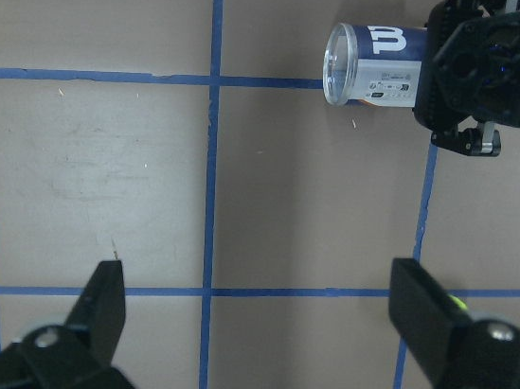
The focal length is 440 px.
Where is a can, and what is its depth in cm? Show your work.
Pixel: (371, 67)
Edges: (370, 103), (376, 26)
Span in pixels = √((376 − 370)² + (103 − 26)²) = 77 px
Physical span ≈ 6.6 cm
Depth = focal length × physical span ÷ span in pixels = 440 × 6.6 ÷ 77 = 37.7 cm
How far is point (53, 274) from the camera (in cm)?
49.4
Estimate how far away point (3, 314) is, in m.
0.503
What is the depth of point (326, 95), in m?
0.433
